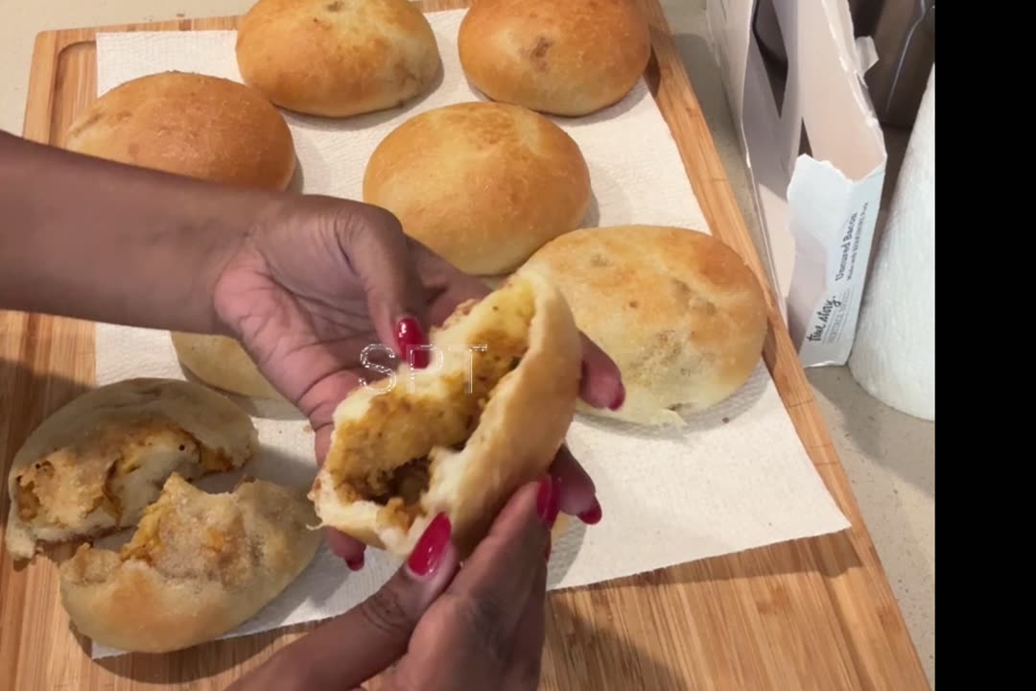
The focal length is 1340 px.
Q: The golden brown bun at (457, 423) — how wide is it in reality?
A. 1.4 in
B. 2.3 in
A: B
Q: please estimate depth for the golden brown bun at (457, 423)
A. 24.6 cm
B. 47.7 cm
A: B
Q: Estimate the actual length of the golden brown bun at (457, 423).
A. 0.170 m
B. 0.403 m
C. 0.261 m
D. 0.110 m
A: D
